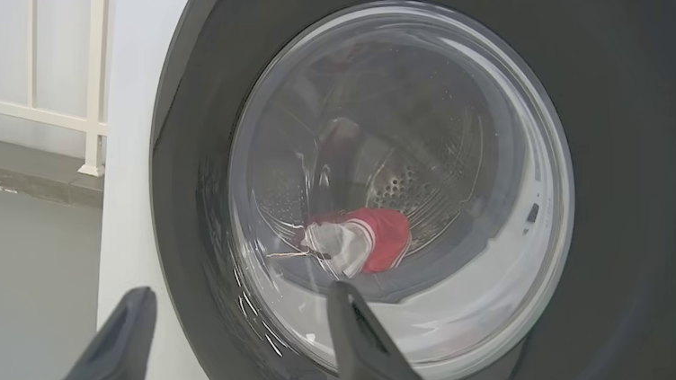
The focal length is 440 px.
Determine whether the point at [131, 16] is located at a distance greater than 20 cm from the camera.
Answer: yes
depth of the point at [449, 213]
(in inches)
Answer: 21.0 in
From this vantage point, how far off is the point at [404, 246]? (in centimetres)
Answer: 55.7 cm
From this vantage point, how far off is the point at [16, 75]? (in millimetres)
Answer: 1004 mm
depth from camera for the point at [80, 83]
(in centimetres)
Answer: 103.6 cm
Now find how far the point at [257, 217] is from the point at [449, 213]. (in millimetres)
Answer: 221 mm
